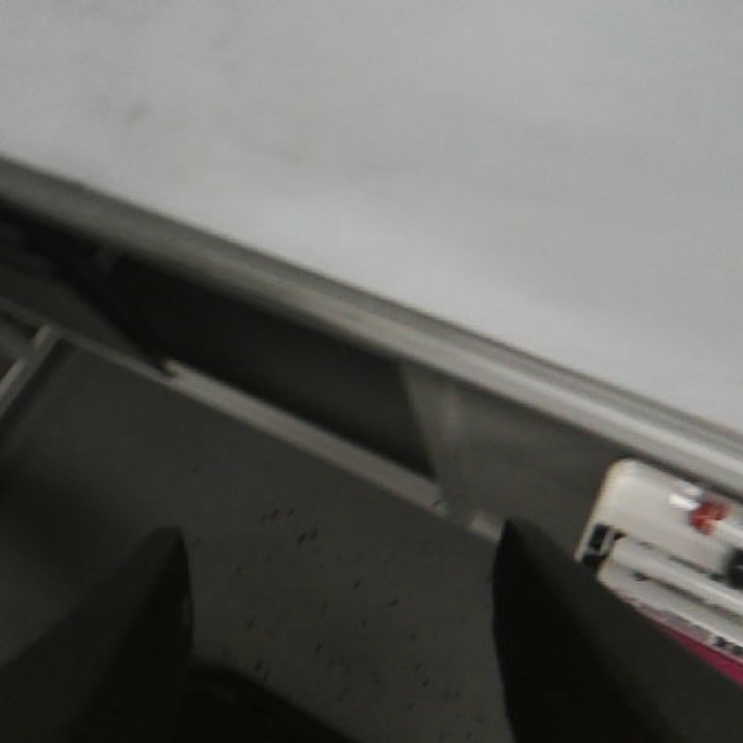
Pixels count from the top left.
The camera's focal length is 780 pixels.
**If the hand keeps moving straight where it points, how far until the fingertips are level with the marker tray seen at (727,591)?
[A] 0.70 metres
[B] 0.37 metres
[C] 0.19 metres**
C

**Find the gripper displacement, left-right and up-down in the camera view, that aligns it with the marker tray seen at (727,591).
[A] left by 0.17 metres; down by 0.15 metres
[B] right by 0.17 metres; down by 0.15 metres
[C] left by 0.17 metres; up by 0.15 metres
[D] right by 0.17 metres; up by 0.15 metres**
B

